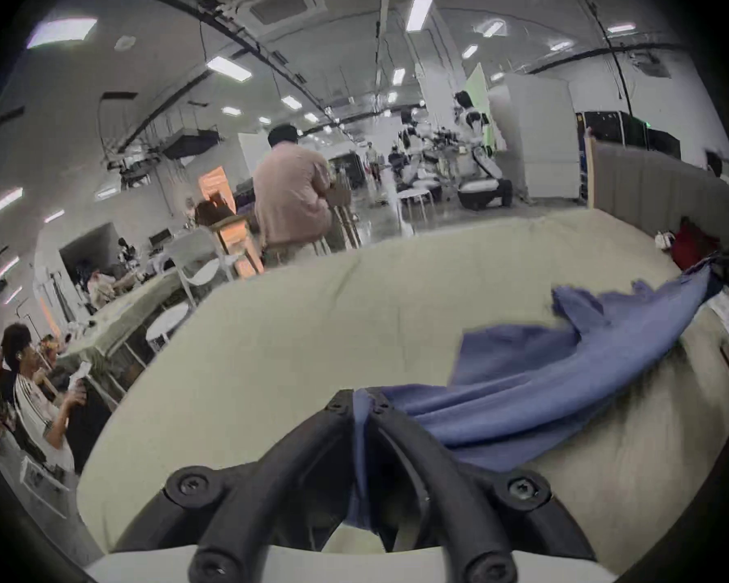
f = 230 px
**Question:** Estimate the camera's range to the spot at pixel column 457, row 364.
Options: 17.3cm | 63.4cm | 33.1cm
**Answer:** 33.1cm

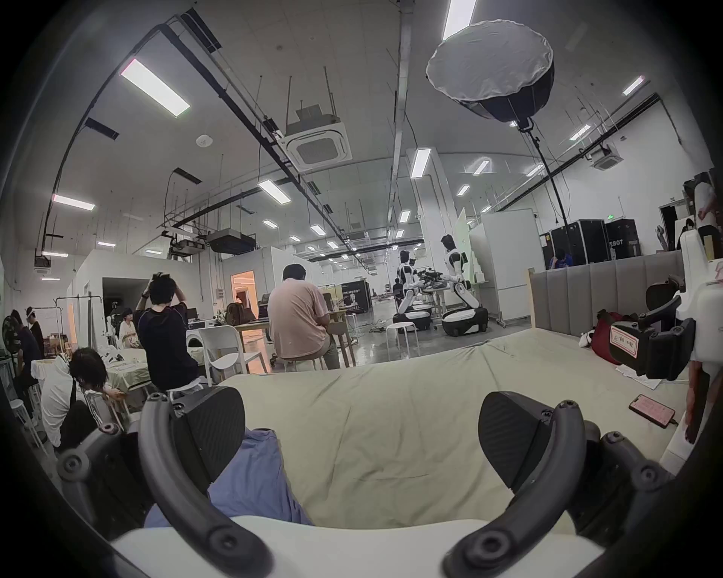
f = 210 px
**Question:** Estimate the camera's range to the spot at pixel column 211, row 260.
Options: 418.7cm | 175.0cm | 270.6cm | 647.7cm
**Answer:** 647.7cm

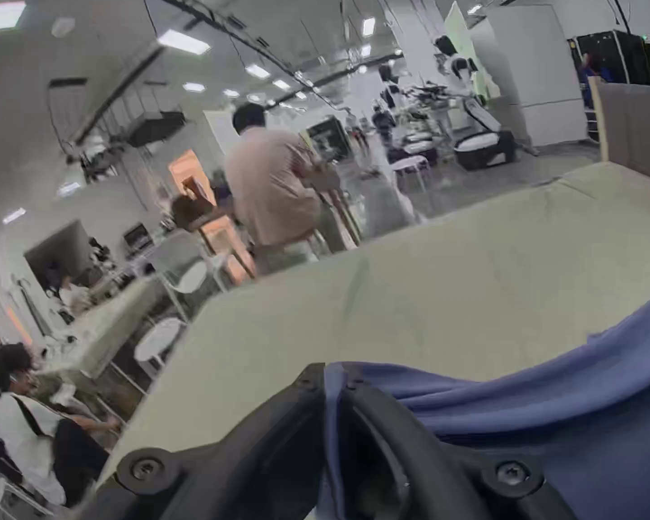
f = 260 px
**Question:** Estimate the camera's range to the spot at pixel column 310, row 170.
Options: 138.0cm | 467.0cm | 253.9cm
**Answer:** 138.0cm

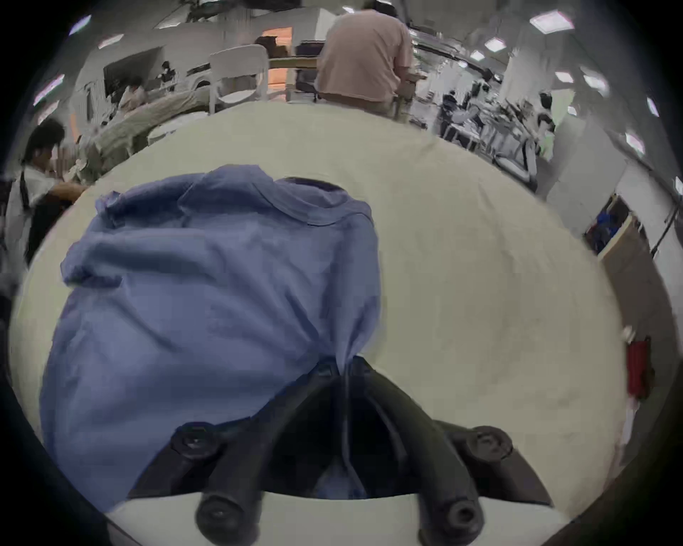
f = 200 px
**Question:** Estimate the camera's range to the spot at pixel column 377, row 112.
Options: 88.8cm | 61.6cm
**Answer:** 88.8cm

